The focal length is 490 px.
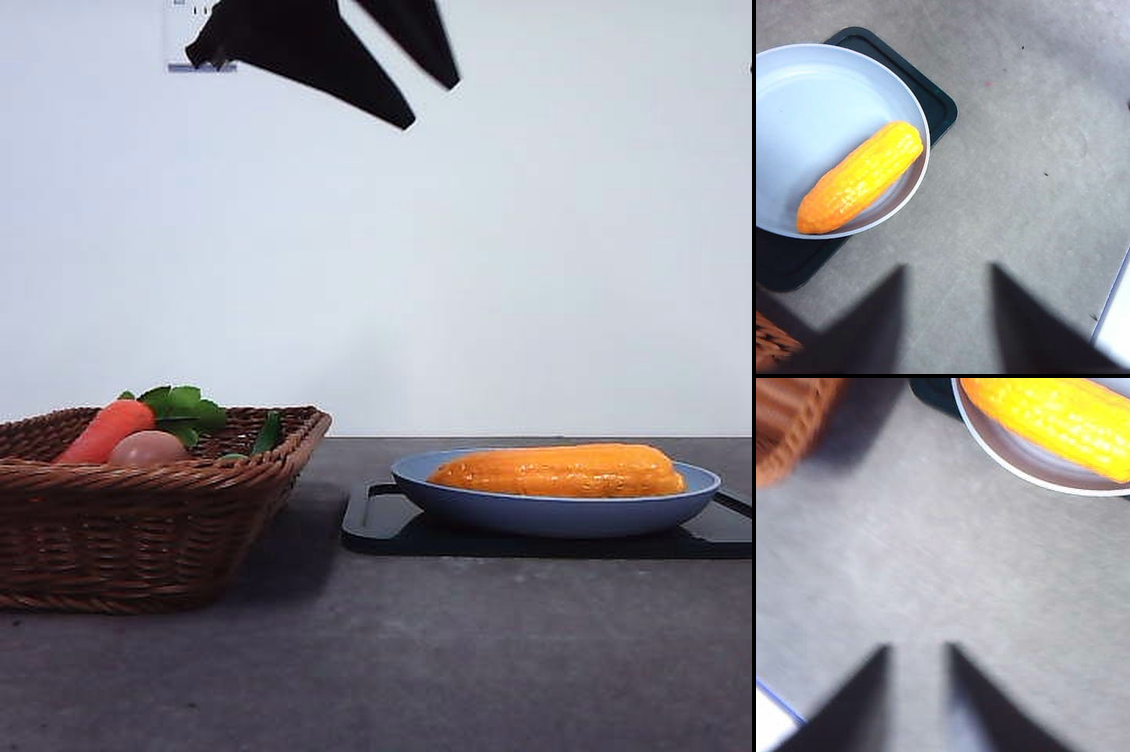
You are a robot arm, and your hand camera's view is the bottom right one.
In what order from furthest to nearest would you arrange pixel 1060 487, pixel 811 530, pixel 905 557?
pixel 811 530
pixel 905 557
pixel 1060 487

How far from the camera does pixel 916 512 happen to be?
35.7 cm

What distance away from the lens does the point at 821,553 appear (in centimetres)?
37.9

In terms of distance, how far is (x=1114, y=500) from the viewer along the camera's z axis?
31.8 centimetres

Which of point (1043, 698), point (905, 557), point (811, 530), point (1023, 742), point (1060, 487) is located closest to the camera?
point (1023, 742)

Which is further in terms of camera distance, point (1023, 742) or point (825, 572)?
point (825, 572)

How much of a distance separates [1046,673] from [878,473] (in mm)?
187

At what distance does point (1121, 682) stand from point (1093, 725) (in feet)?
0.104

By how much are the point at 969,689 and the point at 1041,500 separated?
0.254 meters

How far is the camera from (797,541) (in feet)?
1.268

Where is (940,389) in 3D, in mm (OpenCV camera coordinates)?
(-2, -129, 355)

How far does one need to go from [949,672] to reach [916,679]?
0.253 m

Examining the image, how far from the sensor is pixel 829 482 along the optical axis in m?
0.382

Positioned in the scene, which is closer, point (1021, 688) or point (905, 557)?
point (1021, 688)

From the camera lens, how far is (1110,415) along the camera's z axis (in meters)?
0.274

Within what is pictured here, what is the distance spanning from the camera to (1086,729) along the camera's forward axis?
0.313 m

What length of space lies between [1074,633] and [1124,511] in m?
0.084

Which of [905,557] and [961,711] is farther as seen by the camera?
[905,557]

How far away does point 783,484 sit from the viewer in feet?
1.299

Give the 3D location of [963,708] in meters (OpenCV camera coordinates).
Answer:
(0.003, 0.025, 0.088)

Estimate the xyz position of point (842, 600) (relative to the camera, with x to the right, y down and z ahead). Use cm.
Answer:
(-7.6, 2.7, 36.9)

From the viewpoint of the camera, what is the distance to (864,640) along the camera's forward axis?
1.187 ft
